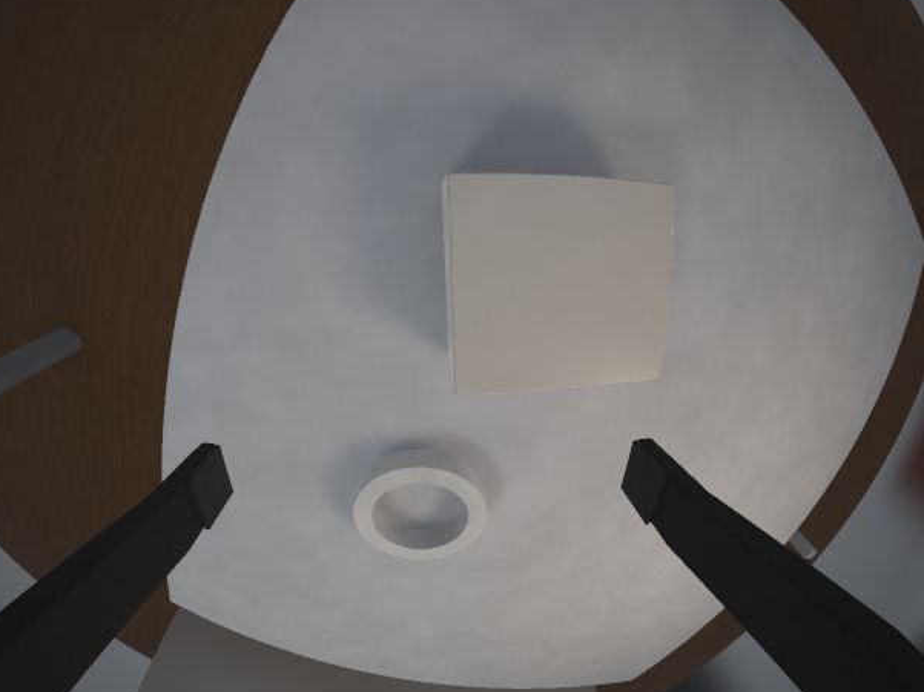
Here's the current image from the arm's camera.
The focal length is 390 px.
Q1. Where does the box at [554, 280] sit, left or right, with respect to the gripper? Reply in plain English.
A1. Right, I think.

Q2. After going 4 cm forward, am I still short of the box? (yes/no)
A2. Yes.

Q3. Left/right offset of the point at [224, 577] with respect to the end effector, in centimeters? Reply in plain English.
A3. Should be 23.9 cm left.

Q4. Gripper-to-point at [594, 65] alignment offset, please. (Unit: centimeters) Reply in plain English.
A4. Shift it 11.6 cm right and 18.2 cm up.

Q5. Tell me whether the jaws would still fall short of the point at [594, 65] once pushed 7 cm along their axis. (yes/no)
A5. Yes.

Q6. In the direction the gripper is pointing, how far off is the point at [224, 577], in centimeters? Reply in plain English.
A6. Approx. 17.9 cm.

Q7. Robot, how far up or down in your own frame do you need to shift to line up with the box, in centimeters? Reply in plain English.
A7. Moving 3.6 cm up aligns it.

